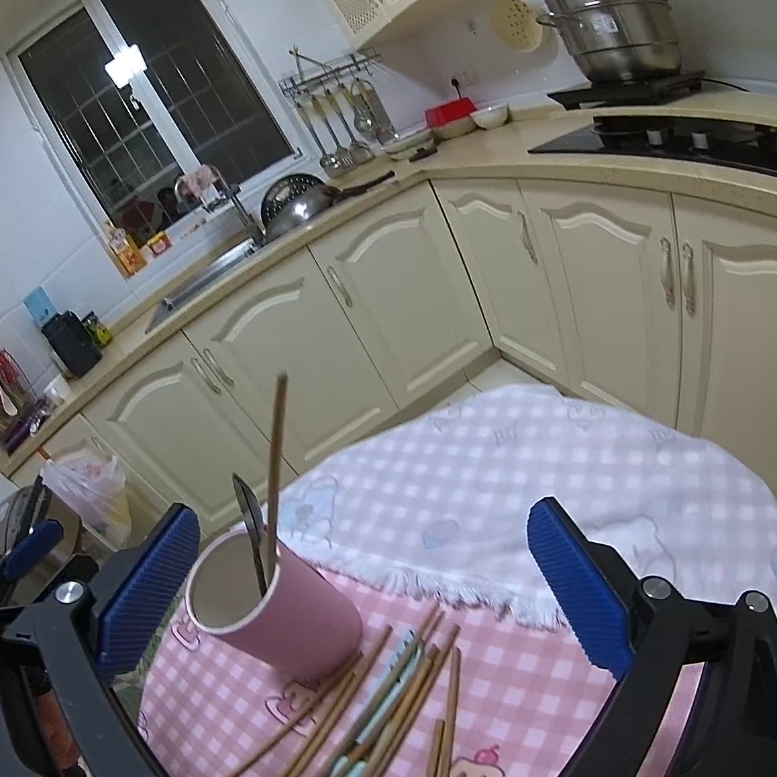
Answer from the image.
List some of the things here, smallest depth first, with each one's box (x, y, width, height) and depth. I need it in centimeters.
- pink cup: [185, 529, 177, 151], 23.1 cm
- white plastic bag: [40, 442, 92, 108], 103.3 cm
- white bowl: [470, 103, 39, 27], 129.6 cm
- white bowl: [433, 115, 43, 25], 139.2 cm
- red box: [425, 97, 51, 31], 139.6 cm
- white bowl: [382, 128, 52, 32], 144.7 cm

